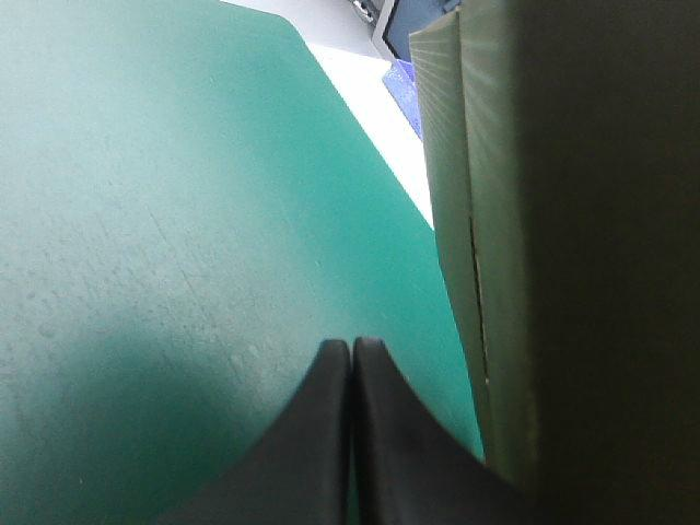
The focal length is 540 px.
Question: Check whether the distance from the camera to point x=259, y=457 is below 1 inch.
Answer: no

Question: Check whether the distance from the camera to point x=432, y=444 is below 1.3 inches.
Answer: no

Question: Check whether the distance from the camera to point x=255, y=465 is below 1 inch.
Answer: no

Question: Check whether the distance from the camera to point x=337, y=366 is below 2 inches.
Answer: no

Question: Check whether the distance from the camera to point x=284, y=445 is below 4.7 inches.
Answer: yes

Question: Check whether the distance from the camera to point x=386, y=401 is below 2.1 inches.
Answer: no

